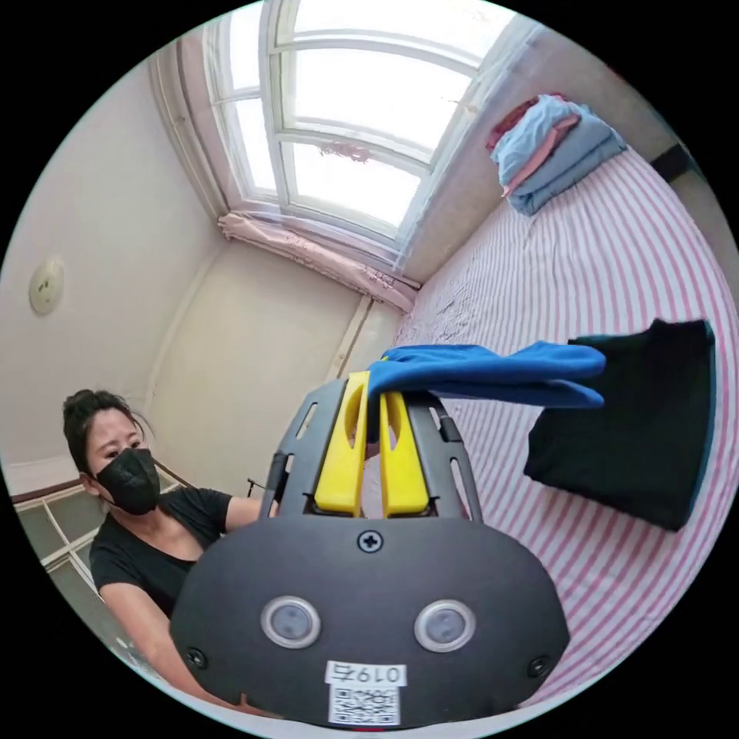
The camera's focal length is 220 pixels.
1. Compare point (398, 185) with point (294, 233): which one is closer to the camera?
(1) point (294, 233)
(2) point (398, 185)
2
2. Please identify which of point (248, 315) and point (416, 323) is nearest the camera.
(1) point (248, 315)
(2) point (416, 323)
2
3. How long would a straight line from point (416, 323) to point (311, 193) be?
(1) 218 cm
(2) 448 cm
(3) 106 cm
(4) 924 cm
1
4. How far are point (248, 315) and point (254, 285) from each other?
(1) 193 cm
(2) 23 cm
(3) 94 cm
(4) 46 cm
4
